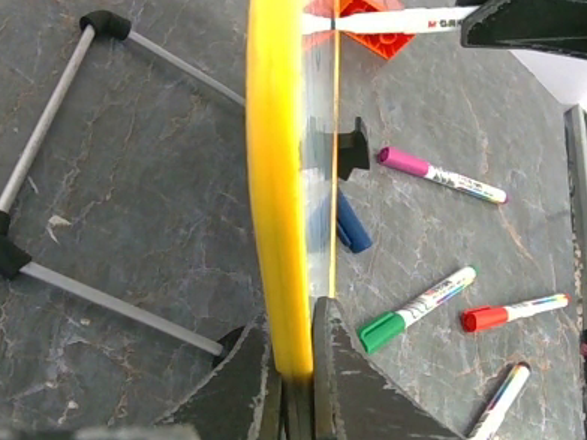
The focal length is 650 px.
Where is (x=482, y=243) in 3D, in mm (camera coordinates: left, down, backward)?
(-135, 17, -458)

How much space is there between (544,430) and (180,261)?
25.2 cm

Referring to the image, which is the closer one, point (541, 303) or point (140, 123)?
point (140, 123)

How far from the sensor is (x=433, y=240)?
417mm

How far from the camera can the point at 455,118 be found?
1.775ft

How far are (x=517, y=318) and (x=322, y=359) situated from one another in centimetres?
36.3

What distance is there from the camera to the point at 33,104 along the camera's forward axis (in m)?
0.272

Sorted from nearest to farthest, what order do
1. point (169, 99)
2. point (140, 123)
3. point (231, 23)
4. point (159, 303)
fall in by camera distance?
1. point (159, 303)
2. point (140, 123)
3. point (169, 99)
4. point (231, 23)

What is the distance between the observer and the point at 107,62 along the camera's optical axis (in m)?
0.313

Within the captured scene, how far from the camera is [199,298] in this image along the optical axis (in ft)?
0.899

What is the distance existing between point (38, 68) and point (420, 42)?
381 millimetres

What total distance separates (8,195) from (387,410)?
19.8cm

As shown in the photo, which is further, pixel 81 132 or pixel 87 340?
pixel 81 132

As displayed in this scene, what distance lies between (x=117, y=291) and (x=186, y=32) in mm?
175

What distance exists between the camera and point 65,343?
0.743 ft

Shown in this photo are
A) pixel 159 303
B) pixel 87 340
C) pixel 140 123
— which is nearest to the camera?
pixel 87 340

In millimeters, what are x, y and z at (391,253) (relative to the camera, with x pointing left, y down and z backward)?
(-58, 20, -379)

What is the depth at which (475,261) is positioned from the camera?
1.436 ft

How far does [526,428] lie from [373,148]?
0.197 m

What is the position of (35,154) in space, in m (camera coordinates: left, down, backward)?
(0.102, -0.026, -0.260)

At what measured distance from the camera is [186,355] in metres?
0.255

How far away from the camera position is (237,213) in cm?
31.5

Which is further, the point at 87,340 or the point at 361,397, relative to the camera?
the point at 87,340
